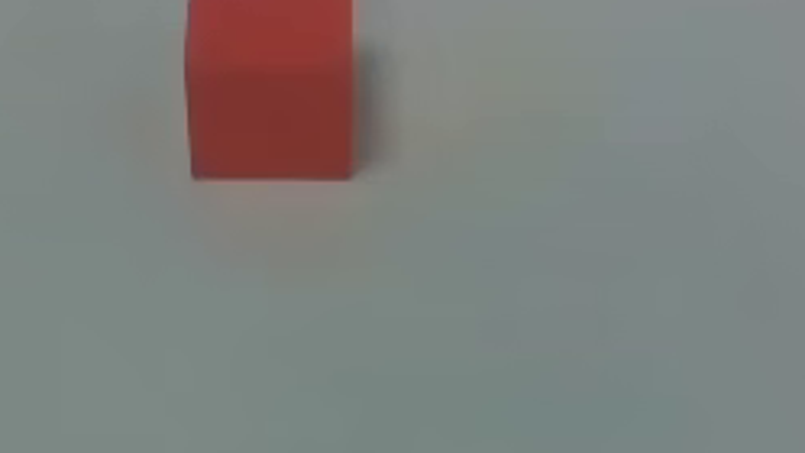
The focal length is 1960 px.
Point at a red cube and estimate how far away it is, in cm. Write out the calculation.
Pixel: (273, 14)
Edge pixels: (185, 63), (354, 63)
Apparent span = 354 - 185 = 169 px
Physical span ≈ 4.0 cm
Distance = focal length · physical span / apparent span = 1960 · 4.0 / 169 = 46.4 cm
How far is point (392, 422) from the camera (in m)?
0.45
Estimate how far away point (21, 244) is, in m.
0.49
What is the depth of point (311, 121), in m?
0.48
